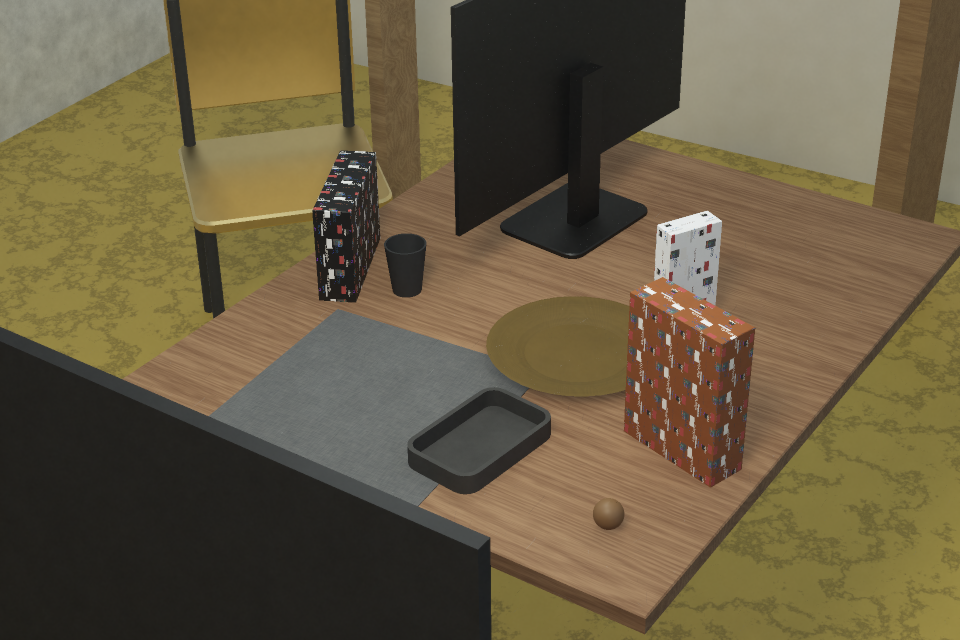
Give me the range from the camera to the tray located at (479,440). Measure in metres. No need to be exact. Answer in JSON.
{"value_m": 2.2}
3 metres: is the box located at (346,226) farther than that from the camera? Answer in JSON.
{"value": false}
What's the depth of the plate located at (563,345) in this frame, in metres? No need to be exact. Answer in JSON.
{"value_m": 2.4}
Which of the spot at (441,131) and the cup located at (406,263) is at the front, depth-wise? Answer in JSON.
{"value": "cup located at (406,263)"}
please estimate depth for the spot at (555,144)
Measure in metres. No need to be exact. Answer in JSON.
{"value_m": 2.6}
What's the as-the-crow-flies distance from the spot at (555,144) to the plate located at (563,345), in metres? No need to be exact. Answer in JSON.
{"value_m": 0.4}
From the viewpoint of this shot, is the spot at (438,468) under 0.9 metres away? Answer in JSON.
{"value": false}
